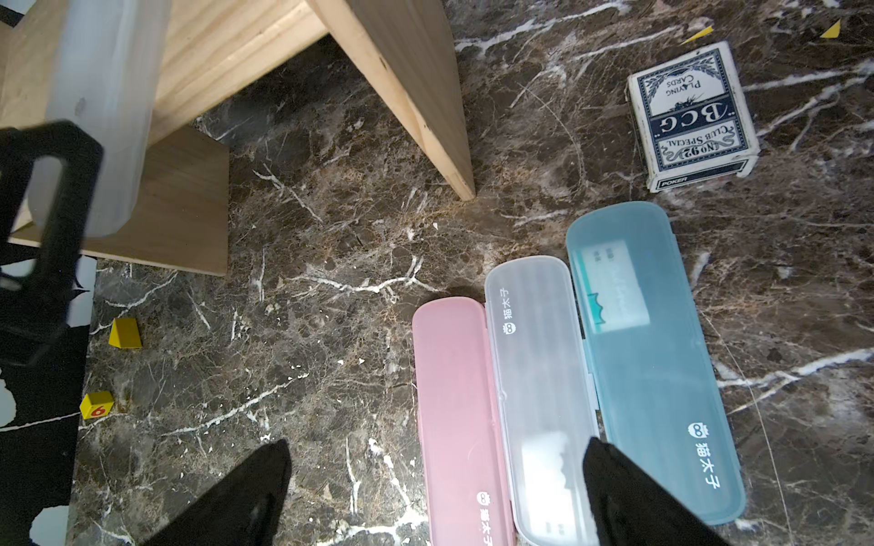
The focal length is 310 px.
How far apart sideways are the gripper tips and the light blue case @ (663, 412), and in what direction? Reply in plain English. Centering the tool tip on the light blue case @ (663, 412) calls for a sideways translation of 16.4cm to the right.
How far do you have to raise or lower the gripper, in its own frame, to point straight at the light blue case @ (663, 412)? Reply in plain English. For the arm to point straight at the light blue case @ (663, 412), its up/down shift in the gripper frame is 8.9cm down.
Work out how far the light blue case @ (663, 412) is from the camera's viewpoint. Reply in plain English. In this image, the depth of the light blue case @ (663, 412) is roughly 22.0cm.
